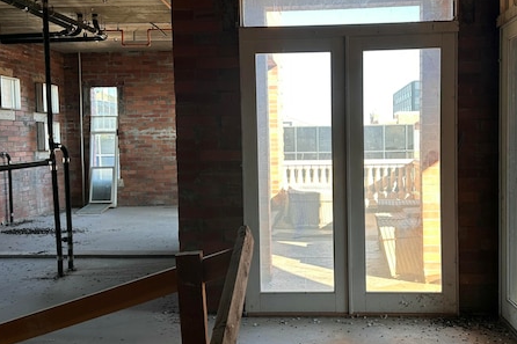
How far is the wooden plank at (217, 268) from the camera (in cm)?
153.9
